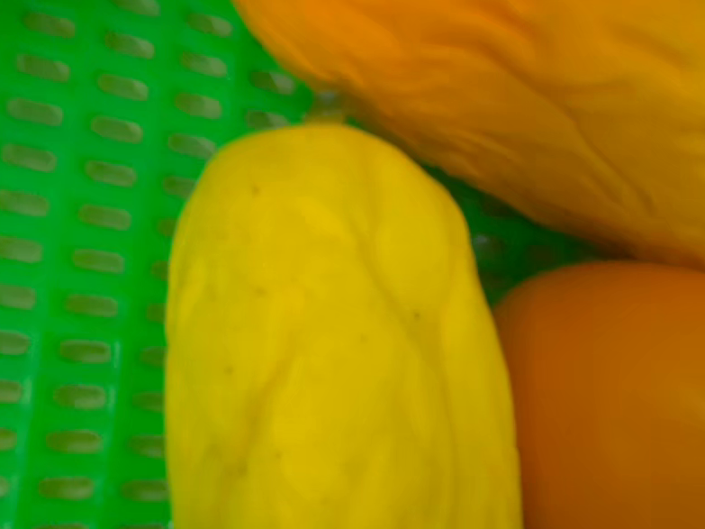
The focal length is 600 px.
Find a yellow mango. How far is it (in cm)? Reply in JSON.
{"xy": [340, 436], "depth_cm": 6.3}
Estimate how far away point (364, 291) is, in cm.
6.7
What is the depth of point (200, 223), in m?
0.07
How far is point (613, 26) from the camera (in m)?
0.07
